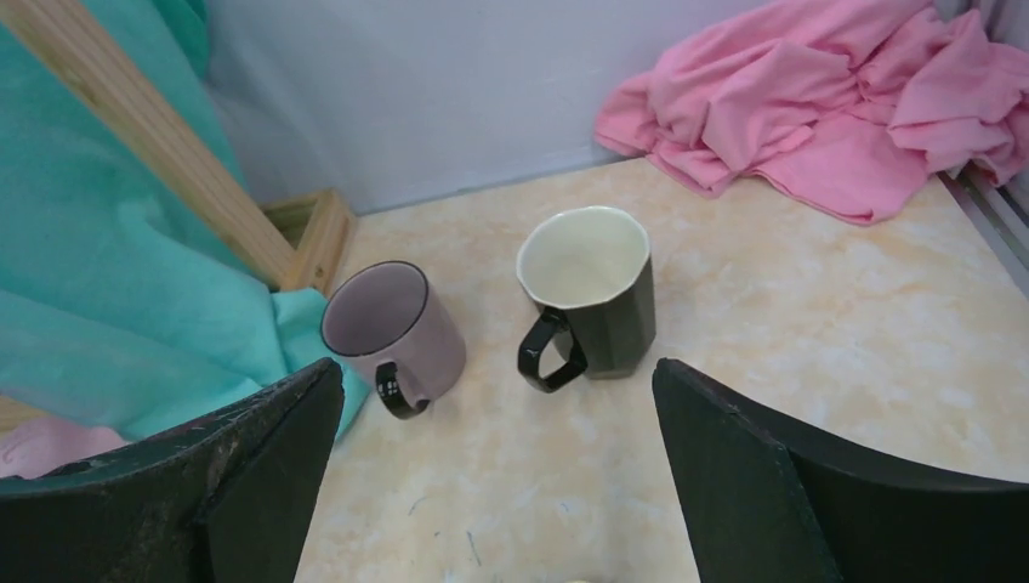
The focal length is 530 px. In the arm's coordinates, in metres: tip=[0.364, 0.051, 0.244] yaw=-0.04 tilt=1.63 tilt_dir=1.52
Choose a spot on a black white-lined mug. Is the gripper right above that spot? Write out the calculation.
Black white-lined mug: pixel (584, 254)
Where the gripper would land: below the picture
Offset right in the picture ≈ 0.015 m
Offset up in the picture ≈ 0.182 m
Picture right, in the arm's axes = (cos(yaw), sin(yaw)) = (cos(-0.04), sin(-0.04)) = (0.999, -0.040)
Picture up, in the arm's axes = (-sin(yaw), cos(yaw)) = (0.040, 0.999)
Move = offset right * picture right + offset up * picture up = 0.015 * (0.999, -0.040) + 0.182 * (0.040, 0.999) = (0.022, 0.181) m
New position = tip + move = (0.364, 0.051) + (0.022, 0.181) = (0.386, 0.232) m
Length of the move = sqrt(0.022^2 + 0.181^2) = 0.182 m
Lined up (within 0.02 m)? 0.182 >= 0.02, so no
